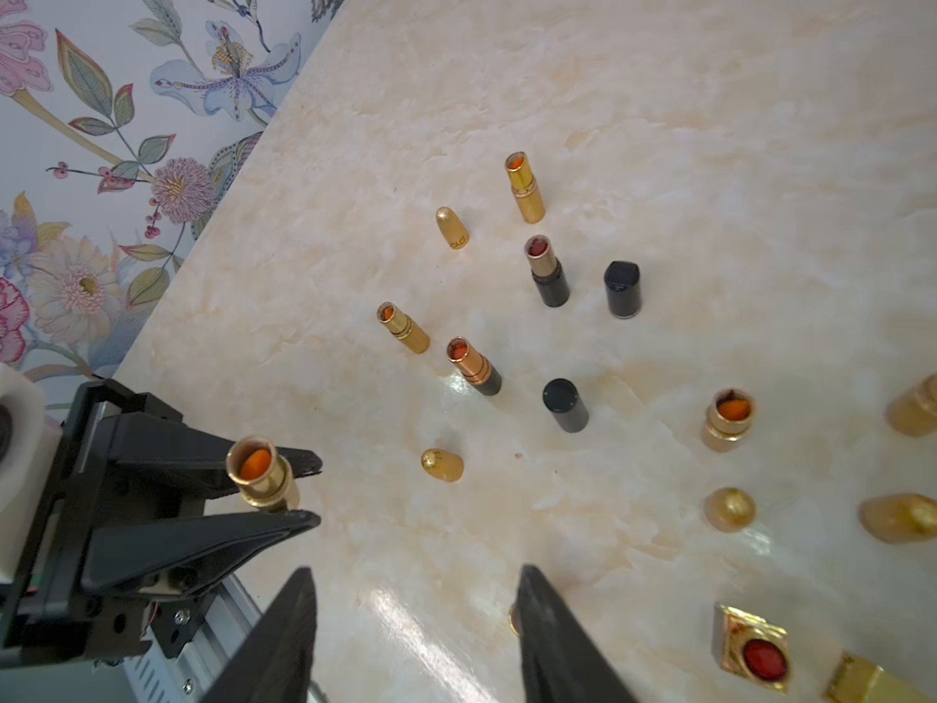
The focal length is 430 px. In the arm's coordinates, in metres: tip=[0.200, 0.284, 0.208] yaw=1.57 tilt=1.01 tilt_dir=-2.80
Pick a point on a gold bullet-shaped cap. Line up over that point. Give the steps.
Gold bullet-shaped cap: pixel (904, 518)
Going straight down, the gripper lands at: (572, 588)
Offset right in the image ≈ 0.142 m
Offset up in the image ≈ 0.026 m
Image right, in the arm's axes = (cos(yaw), sin(yaw)) = (cos(1.57), sin(1.57)) = (0.001, 1.000)
Image up, in the arm's axes = (-sin(yaw), cos(yaw)) = (-1.000, 0.001)
Move = offset right · image right + offset up · image up = 0.142 · (0.001, 1.000) + 0.026 · (-1.000, 0.001) = (-0.026, 0.142) m
Target = tip + move = (0.200, 0.284) + (-0.026, 0.142) = (0.174, 0.426) m
Distance to move = √((-0.026)² + 0.142²) = 0.144 m
Lined up already (within 0.02 m)? 0.144 ≥ 0.02, so no
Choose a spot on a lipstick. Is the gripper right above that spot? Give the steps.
Lipstick: pixel (473, 365)
Going straight down, the gripper lands at: (572, 588)
Offset right in the image ≈ -0.033 m
Offset up in the image ≈ 0.119 m
Image right, in the arm's axes = (cos(yaw), sin(yaw)) = (cos(1.57), sin(1.57)) = (0.001, 1.000)
Image up, in the arm's axes = (-sin(yaw), cos(yaw)) = (-1.000, 0.001)
Move = offset right · image right + offset up · image up = -0.033 · (0.001, 1.000) + 0.119 · (-1.000, 0.001) = (-0.119, -0.033) m
Target = tip + move = (0.200, 0.284) + (-0.119, -0.033) = (0.081, 0.251) m
Distance to move = √((-0.119)² + (-0.033)²) = 0.123 m
Lined up (within 0.02 m)? 0.123 ≥ 0.02, so no
